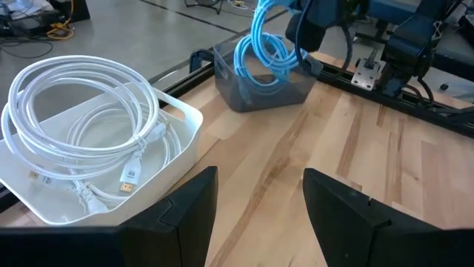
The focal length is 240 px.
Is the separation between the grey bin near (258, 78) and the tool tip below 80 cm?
yes
